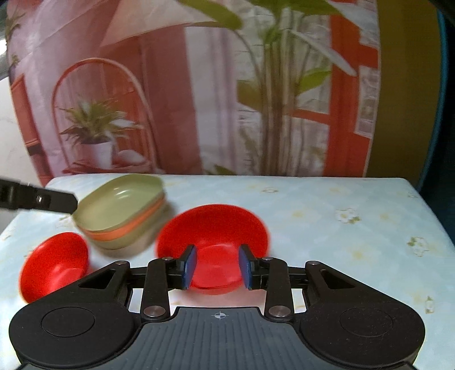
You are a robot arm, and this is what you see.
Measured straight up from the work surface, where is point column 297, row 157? 1.8 centimeters
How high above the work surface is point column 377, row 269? 0.0 centimeters
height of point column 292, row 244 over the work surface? 0.0 centimeters
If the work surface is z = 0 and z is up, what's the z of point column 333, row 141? 6.3 centimeters
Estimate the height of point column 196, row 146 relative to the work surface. 3.2 centimeters
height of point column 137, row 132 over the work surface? 8.0 centimeters
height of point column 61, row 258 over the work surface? 2.3 centimeters
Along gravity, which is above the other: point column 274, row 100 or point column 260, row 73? point column 260, row 73
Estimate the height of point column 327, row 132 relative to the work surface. 8.1 centimeters
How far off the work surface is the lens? 20.5 centimeters
